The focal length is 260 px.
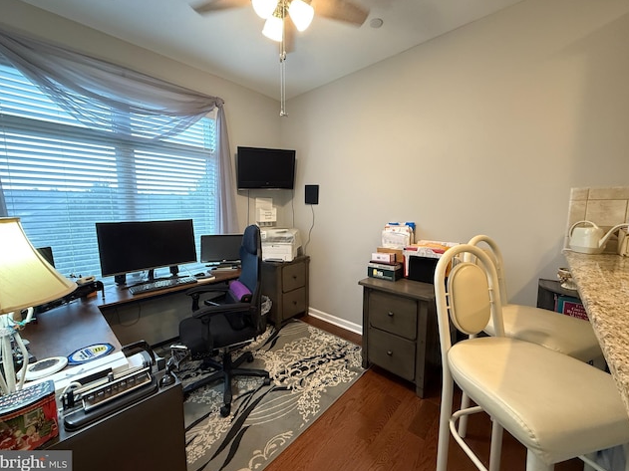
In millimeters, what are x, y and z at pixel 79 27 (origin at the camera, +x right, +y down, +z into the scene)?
(-1710, -1513, 1867)

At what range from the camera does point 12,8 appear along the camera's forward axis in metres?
1.63

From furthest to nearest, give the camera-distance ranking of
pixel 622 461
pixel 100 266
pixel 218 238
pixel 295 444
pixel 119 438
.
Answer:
pixel 218 238
pixel 100 266
pixel 295 444
pixel 622 461
pixel 119 438

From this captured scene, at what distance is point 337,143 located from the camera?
9.03 feet

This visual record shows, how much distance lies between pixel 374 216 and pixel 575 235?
1.41 m

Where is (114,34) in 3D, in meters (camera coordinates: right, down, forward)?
(-1.56, -1.56, 1.99)

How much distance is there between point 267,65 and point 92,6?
1.26 meters

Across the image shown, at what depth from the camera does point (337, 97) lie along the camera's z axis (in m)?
2.71

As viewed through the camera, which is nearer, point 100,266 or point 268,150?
point 100,266

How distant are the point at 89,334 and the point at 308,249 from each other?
7.11ft

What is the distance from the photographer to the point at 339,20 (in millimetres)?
1758

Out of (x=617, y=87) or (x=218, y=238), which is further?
(x=218, y=238)

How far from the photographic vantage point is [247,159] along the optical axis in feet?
9.25

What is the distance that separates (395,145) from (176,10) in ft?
6.25

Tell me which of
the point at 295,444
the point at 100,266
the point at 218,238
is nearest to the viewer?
the point at 295,444

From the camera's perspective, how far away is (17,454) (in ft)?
2.04

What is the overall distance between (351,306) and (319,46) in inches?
96.0

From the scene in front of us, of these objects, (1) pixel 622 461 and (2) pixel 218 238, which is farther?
(2) pixel 218 238

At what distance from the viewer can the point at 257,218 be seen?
123 inches

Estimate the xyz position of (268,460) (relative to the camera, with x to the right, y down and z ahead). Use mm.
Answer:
(-241, 1186, 1341)

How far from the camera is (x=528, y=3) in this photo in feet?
5.47

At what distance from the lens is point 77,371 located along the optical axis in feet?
3.17

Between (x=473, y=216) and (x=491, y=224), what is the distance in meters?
0.13
